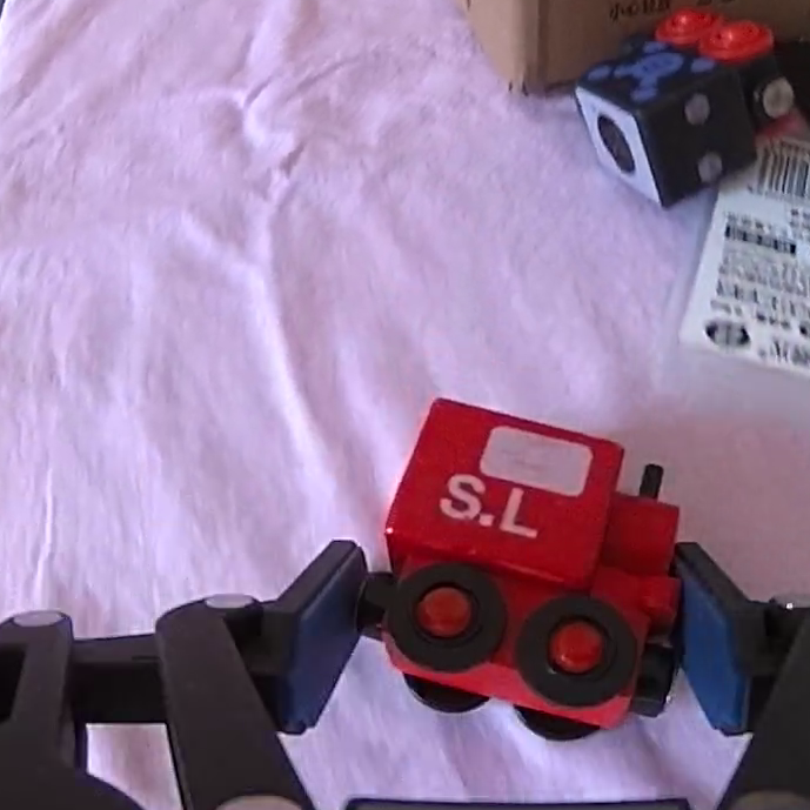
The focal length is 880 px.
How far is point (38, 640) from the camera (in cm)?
8.3
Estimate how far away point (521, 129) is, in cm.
24.2
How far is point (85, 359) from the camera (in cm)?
19.7
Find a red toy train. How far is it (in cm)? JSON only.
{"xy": [529, 584], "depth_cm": 13.0}
